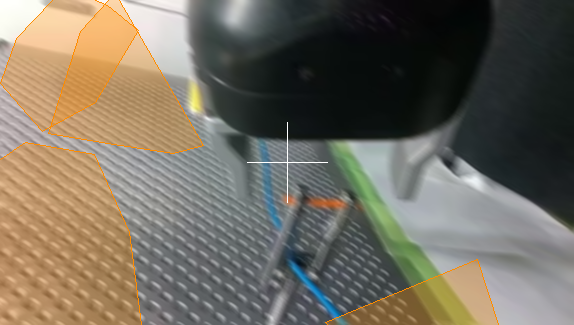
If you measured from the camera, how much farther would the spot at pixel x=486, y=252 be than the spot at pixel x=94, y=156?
Close to 72 millimetres.

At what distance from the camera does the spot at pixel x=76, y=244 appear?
Roughly 344 millimetres from the viewpoint.

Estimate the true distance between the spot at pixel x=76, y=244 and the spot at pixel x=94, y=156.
~151 millimetres

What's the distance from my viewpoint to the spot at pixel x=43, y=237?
342 millimetres, roughly.

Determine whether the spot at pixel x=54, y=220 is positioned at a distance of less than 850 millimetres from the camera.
Yes

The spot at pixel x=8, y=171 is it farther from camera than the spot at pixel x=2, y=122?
No

